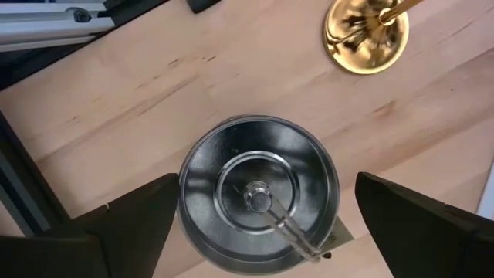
whats the distance to the lid located at [258, 163] from the gripper fingers
Measure in inches.
0.5 inches.
What move do the gripper fingers need, in their own frame, to reach the brass holder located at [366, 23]?
A) 3.2 inches to the left, 2.8 inches down, 4.3 inches forward B) 3.2 inches to the left, 2.8 inches up, 4.3 inches forward C) 3.2 inches to the right, 2.8 inches up, 4.3 inches forward D) 3.2 inches to the right, 2.8 inches down, 4.3 inches forward
C
